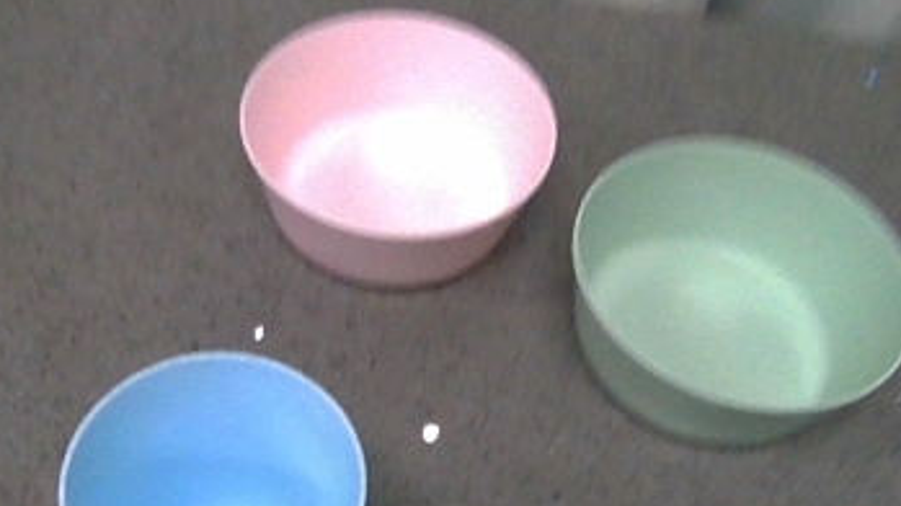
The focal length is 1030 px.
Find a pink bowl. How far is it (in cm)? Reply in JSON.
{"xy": [398, 130], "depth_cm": 43.5}
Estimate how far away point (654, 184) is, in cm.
38.4
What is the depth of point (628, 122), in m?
0.455
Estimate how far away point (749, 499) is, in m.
0.349
